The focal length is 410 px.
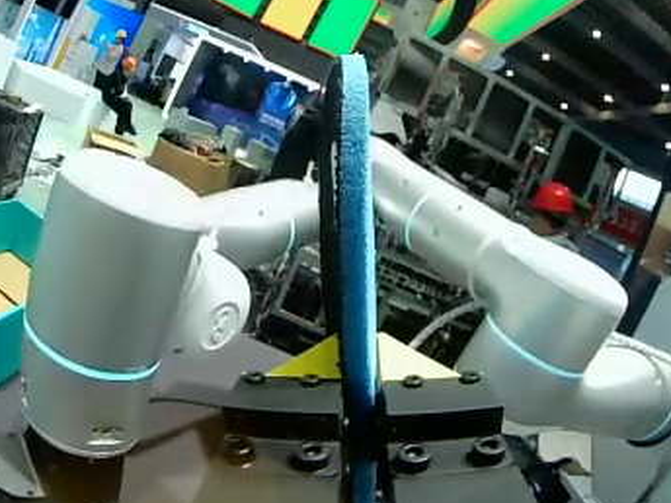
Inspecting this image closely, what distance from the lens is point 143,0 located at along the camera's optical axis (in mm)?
5694

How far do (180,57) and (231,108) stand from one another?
1383 mm

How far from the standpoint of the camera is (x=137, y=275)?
0.654 ft

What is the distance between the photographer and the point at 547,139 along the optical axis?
2.251 metres

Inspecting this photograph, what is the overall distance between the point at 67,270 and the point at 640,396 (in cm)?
50.6

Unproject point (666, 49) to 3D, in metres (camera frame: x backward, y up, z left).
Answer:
(-4.262, 2.930, -5.080)

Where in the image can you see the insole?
[352, 307]

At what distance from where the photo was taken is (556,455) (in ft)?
5.642

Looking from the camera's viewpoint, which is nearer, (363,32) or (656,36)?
(656,36)

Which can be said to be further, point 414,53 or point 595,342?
point 414,53

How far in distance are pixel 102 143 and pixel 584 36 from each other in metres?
6.932

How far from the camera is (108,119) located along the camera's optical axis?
193.41 inches

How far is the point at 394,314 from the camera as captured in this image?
8.410ft

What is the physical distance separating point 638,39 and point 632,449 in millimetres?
6942

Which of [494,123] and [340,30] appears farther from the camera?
[340,30]

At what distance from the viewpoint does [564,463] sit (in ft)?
5.333

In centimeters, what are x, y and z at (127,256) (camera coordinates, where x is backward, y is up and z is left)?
(-19.3, -0.6, 10.6)

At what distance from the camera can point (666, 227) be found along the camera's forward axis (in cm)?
504.8
